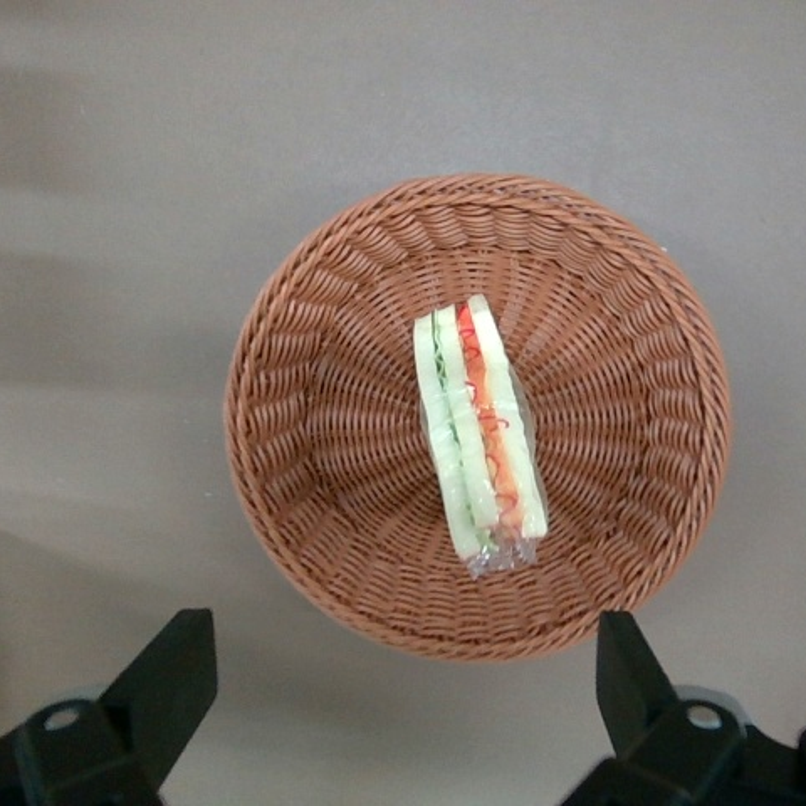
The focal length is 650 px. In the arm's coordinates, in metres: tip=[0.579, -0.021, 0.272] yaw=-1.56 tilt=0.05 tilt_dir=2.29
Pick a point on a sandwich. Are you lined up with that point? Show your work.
Sandwich: pixel (482, 435)
Going straight down, the gripper lands at: (448, 444)
Error right in the picture ≈ 0.018 m
Error up in the picture ≈ 0.005 m
Picture right, in the arm's axes = (cos(yaw), sin(yaw)) = (cos(-1.56), sin(-1.56)) = (0.011, -1.000)
Picture up, in the arm's axes = (-sin(yaw), cos(yaw)) = (1.000, 0.011)
Move = error right × picture right + error up × picture up = 0.018 × (0.011, -1.000) + 0.005 × (1.000, 0.011) = (0.005, -0.018) m
New position = tip + move = (0.579, -0.021) + (0.005, -0.018) = (0.584, -0.039) m
Distance to move = √(0.005² + (-0.018)²) = 0.019 m
Lined up (within 0.02 m)? 0.019 < 0.02, so yes
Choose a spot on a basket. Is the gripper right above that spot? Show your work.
Basket: pixel (289, 422)
Going straight down, the gripper lands at: (448, 444)
Error right in the picture ≈ -0.105 m
Error up in the picture ≈ -0.005 m, after correcting for the viewing angle (in raw pixels, the point is above the landing spot)
Picture right, in the arm's axes = (cos(yaw), sin(yaw)) = (cos(-1.56), sin(-1.56)) = (0.011, -1.000)
Picture up, in the arm's axes = (-sin(yaw), cos(yaw)) = (1.000, 0.011)
Move = error right × picture right + error up × picture up = -0.105 × (0.011, -1.000) + (-0.005) × (1.000, 0.011) = (-0.006, 0.105) m
New position = tip + move = (0.579, -0.021) + (-0.006, 0.105) = (0.573, 0.084) m
Distance to move = √((-0.006)² + 0.105²) = 0.105 m
Lined up (within 0.02 m)? 0.105 ≥ 0.02, so no
